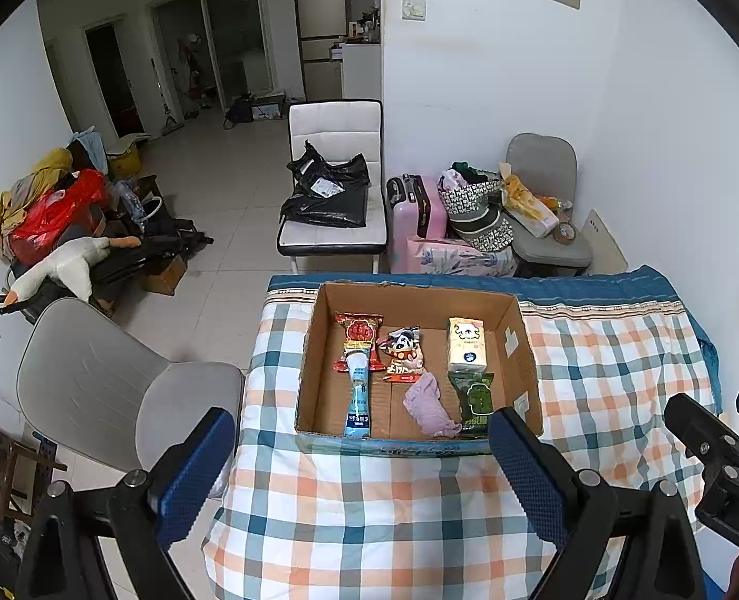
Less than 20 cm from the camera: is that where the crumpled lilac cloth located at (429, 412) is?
nope
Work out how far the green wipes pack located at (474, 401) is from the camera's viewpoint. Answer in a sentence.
The photo places the green wipes pack located at (474, 401) at a depth of 47.1 cm.
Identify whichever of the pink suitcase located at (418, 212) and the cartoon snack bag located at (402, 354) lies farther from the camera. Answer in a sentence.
Of the two, the pink suitcase located at (418, 212) and the cartoon snack bag located at (402, 354), the farther is the pink suitcase.
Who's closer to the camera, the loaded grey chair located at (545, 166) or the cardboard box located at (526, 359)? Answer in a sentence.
Of the cardboard box located at (526, 359) and the loaded grey chair located at (545, 166), the one nearer the lens is the cardboard box.
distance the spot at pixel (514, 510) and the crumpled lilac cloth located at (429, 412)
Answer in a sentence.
The distance from the spot at pixel (514, 510) to the crumpled lilac cloth located at (429, 412) is 22.4 cm.
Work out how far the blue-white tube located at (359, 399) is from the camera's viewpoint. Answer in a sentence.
The depth of the blue-white tube located at (359, 399) is 48.8 cm.
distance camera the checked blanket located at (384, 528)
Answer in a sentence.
The checked blanket located at (384, 528) is at a depth of 39.0 cm.
